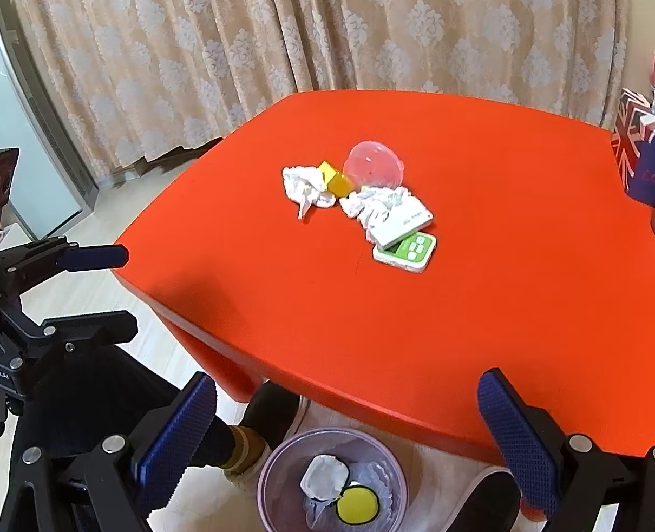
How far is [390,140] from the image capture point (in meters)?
0.42

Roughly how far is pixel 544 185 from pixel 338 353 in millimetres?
288

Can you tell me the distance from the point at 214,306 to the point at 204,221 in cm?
14.0

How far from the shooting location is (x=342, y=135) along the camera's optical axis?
45.6 cm

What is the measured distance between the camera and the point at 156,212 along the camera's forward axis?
0.43 meters

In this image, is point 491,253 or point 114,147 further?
point 114,147

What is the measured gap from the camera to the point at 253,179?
42.0 centimetres

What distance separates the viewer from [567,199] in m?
0.28

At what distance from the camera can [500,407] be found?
0.285 ft

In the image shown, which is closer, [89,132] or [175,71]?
[175,71]

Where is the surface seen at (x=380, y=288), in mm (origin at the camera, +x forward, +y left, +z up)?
(259, -41, -18)

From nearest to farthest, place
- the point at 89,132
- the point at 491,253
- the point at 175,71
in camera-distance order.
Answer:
1. the point at 491,253
2. the point at 175,71
3. the point at 89,132

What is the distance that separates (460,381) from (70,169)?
2.24 meters

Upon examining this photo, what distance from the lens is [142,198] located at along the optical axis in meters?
1.60

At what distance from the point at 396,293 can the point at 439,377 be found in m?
0.08

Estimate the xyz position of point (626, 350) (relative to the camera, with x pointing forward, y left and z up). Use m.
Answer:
(0.168, -0.223, -0.060)

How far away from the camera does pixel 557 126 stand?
389 millimetres

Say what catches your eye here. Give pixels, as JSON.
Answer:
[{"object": "clear bin", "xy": [269, 474]}, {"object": "air conditioner", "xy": [4, 123]}]
